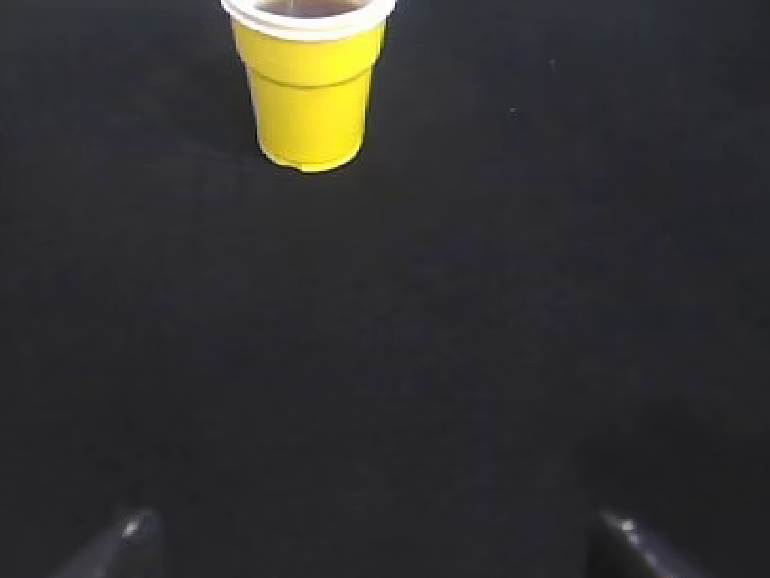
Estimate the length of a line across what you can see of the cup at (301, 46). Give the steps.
Actual span ≈ 5.4 cm
Endpoints: (247, 62), (384, 24)
Span in pixels = √((384 - 247)² + (62 - 24)²) = 142 px
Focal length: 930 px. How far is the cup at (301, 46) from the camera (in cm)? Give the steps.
Depth = focal length × actual span / span in pixels = 930 × 5.4 / 142 = 35.4 cm
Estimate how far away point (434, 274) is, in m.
0.370
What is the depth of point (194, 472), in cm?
31.3
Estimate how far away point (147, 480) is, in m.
0.311
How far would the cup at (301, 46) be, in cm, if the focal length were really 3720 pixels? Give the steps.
Depth = focal length × actual span / span in pixels = 3720 × 5.4 / 142 = 141.5 cm
